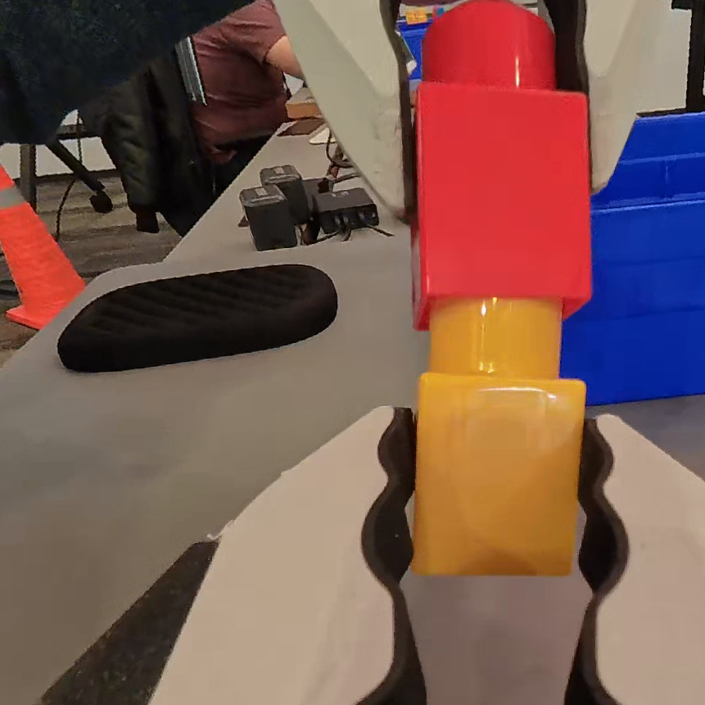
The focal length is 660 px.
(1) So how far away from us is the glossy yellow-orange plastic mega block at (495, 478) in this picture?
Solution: About 4.7 in from the camera.
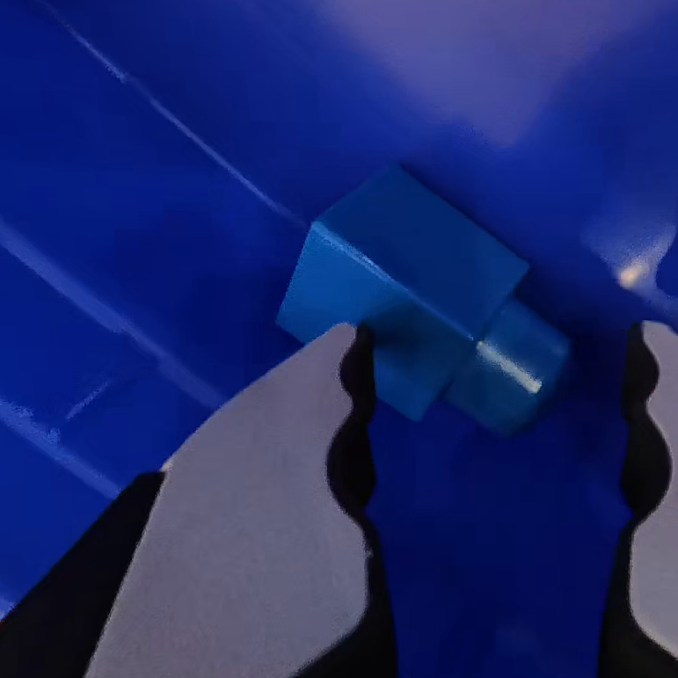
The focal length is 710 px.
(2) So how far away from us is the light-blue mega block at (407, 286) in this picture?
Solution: About 5.4 in from the camera.
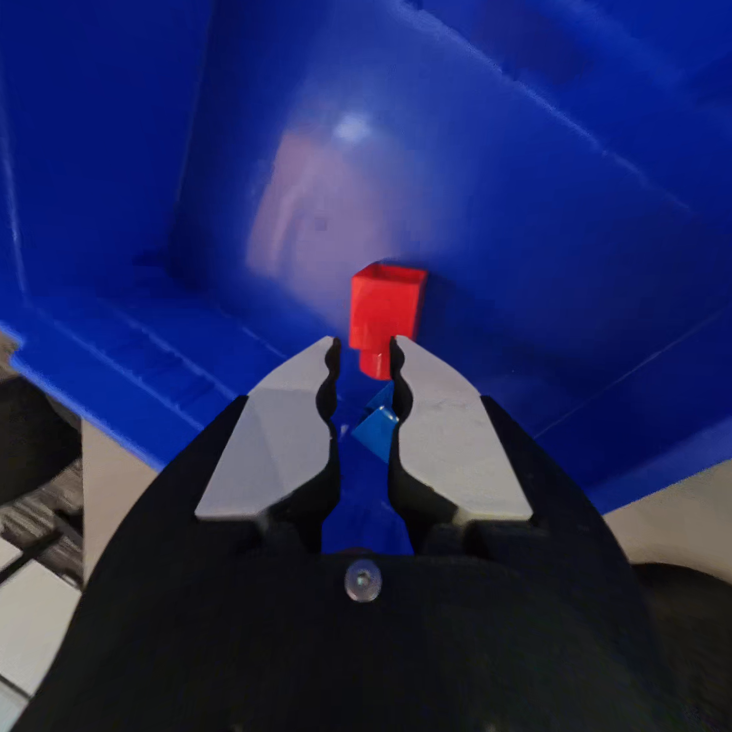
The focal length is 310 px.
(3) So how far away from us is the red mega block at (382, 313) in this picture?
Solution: About 5.8 in from the camera.
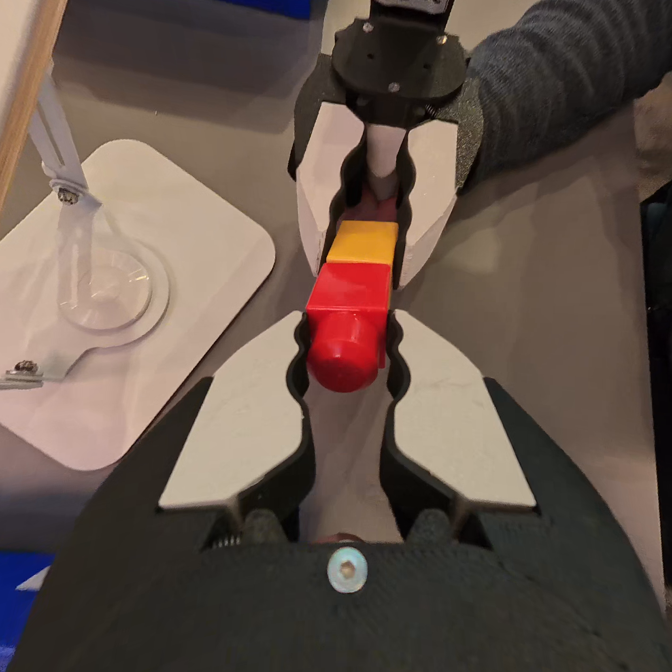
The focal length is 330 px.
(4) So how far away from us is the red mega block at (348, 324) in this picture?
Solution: About 4.7 in from the camera.
